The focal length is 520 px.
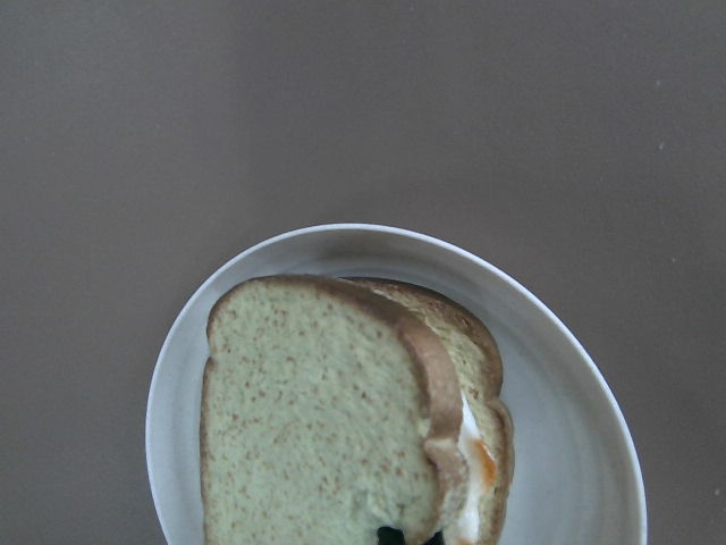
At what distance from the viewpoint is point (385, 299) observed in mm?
170

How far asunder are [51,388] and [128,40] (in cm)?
19.8

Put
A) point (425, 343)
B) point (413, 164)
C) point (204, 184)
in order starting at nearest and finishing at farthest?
point (425, 343), point (413, 164), point (204, 184)

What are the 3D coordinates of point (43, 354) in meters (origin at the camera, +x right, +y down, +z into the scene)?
(-0.185, 0.048, 0.302)

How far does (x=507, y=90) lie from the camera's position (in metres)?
0.19

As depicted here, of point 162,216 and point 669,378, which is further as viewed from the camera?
point 162,216

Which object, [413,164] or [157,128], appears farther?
[157,128]

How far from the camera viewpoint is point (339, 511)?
0.560ft

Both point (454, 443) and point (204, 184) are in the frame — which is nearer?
point (454, 443)

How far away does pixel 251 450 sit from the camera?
7.33 inches

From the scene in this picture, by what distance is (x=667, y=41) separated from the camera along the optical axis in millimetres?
173

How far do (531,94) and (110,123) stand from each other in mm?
205

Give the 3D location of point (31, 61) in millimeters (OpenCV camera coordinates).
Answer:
(-181, -114, 284)

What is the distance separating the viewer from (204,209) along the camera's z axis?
0.25 m

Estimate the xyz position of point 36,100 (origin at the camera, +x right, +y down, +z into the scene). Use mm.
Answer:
(-179, -93, 285)

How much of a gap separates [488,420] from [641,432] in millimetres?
56

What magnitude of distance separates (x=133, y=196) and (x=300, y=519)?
0.18m

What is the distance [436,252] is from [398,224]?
1.07 inches

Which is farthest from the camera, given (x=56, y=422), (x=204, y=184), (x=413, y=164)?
(x=56, y=422)

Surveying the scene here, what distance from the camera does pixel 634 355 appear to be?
18.6 cm

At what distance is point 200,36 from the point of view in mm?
242

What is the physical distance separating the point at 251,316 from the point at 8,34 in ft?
0.79

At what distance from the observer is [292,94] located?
22.6 centimetres
